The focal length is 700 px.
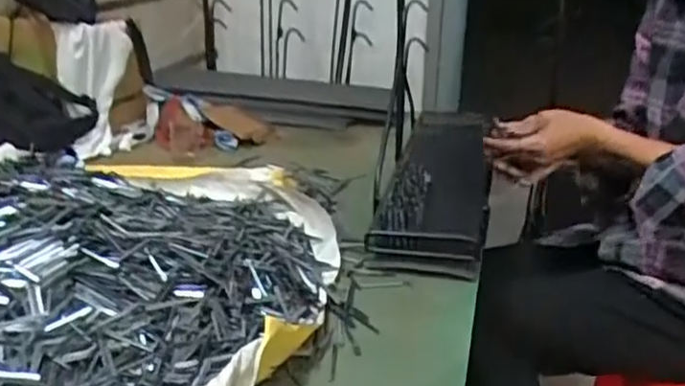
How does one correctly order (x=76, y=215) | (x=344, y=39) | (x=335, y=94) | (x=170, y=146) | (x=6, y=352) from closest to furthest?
(x=6, y=352) < (x=76, y=215) < (x=170, y=146) < (x=335, y=94) < (x=344, y=39)

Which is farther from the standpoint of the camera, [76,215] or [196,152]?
[196,152]

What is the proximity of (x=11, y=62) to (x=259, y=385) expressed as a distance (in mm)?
1132

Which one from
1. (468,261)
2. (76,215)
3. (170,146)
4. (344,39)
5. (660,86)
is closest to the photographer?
(76,215)

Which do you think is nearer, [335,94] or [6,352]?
[6,352]

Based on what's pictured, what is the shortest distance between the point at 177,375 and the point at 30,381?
14.3cm

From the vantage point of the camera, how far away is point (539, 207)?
2052 millimetres

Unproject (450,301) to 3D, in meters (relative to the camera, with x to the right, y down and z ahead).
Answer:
(0.140, 0.140, 0.900)

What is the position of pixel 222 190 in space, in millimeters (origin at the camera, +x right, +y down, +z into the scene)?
(-203, -5, 1173)

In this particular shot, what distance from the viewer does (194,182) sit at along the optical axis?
1170mm

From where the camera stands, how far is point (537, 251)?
110.6 cm

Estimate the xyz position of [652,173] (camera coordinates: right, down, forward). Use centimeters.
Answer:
(39.4, -2.4, 89.8)

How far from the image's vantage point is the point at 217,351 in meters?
0.71

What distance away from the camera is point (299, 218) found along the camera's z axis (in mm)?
1083

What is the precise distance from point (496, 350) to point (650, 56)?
20.71 inches

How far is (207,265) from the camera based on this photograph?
815mm

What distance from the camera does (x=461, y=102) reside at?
7.650 feet

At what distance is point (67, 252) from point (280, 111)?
94.6 centimetres

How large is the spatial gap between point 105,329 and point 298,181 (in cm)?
61.9

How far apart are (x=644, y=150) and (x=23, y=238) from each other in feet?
2.74

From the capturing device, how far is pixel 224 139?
150.6 centimetres

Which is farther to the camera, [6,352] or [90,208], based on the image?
[90,208]

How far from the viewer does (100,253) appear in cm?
82.6
